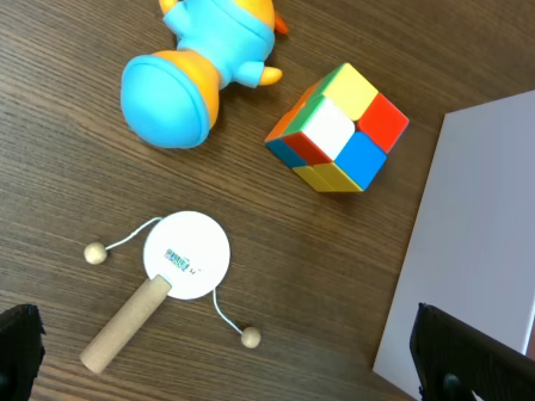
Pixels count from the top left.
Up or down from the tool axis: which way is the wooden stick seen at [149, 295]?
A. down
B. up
A. down
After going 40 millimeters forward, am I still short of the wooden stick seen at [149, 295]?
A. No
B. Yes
B. Yes
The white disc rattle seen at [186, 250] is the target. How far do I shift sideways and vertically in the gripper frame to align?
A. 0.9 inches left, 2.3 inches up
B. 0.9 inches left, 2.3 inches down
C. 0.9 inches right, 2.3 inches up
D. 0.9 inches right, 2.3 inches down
B. 0.9 inches left, 2.3 inches down
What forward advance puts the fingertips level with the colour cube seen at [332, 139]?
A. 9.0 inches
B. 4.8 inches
B. 4.8 inches
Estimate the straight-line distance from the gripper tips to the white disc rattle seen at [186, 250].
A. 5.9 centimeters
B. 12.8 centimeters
B. 12.8 centimeters
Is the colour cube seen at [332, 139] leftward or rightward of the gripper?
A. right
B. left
A. right
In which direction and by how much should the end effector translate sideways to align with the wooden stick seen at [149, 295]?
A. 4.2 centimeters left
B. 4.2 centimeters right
A. 4.2 centimeters left
